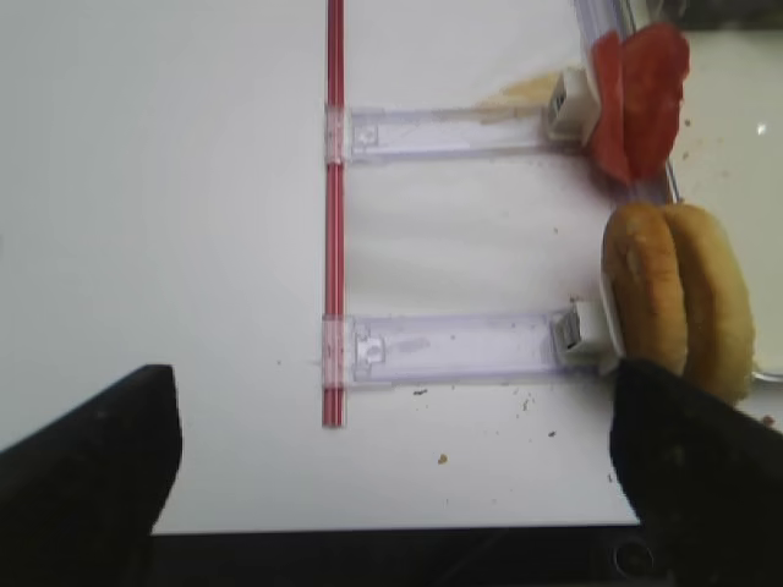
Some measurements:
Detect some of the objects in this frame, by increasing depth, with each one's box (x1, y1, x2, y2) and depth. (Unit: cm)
- bagel: [663, 203, 755, 405], 22.2 cm
- bagel: [602, 202, 689, 375], 24.0 cm
- white plastic clip: [553, 296, 623, 375], 27.0 cm
- red plastic strip: [322, 0, 346, 427], 30.6 cm
- clear plastic rail: [323, 311, 599, 386], 31.6 cm
- red tomato slice: [622, 23, 690, 180], 31.8 cm
- red tomato slice: [588, 32, 631, 185], 32.1 cm
- white plastic clip: [546, 67, 601, 144], 32.9 cm
- white tray: [670, 31, 783, 378], 35.3 cm
- clear plastic rail: [327, 106, 577, 164], 36.9 cm

